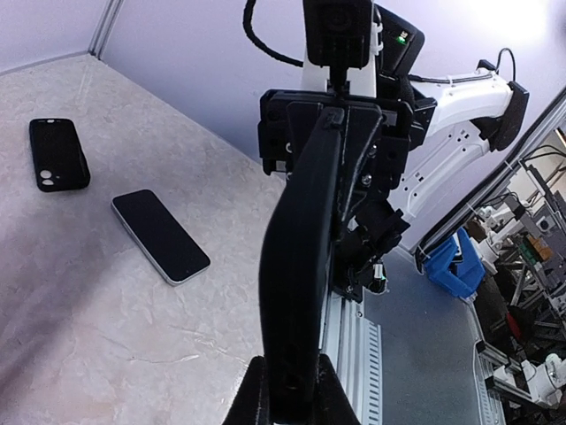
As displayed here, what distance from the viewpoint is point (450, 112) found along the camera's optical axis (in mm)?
340

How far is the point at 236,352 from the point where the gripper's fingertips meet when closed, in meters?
0.263

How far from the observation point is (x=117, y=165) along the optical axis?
0.420 metres

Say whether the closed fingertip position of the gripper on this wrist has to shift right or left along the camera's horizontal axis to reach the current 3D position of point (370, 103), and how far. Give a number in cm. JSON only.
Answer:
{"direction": "right", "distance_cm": 5.3}

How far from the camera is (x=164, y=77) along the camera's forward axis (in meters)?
0.678

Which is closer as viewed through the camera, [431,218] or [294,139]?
[294,139]

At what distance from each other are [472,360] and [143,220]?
2.478 feet

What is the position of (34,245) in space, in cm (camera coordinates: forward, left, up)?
(26.1, 27.0, -3.5)

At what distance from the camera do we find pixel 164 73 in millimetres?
673

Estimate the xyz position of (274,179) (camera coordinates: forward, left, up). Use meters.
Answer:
(0.660, 0.020, 0.072)

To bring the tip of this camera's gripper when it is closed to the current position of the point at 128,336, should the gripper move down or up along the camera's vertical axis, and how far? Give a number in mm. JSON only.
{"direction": "down", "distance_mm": 71}

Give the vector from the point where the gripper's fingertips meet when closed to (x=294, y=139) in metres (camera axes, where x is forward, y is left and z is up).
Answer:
(0.067, -0.004, 0.089)

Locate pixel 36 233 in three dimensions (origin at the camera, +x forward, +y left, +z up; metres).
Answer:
(0.271, 0.274, -0.022)

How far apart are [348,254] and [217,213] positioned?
24.4cm

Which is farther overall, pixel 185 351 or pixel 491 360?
pixel 491 360

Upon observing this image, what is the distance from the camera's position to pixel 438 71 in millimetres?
571

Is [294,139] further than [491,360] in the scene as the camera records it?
No

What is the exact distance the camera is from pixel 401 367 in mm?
458

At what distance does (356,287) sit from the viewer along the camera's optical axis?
53.4cm

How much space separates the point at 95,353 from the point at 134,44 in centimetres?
71.4

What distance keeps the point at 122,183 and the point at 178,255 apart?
0.463ft

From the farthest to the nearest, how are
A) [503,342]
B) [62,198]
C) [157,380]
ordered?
[503,342] > [62,198] > [157,380]

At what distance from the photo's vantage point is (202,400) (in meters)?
0.264

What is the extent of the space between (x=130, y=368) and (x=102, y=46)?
2.554 feet

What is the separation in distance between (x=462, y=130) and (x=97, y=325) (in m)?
0.568

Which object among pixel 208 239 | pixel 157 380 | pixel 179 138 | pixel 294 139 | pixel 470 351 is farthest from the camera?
pixel 470 351

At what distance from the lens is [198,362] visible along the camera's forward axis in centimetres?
29.4
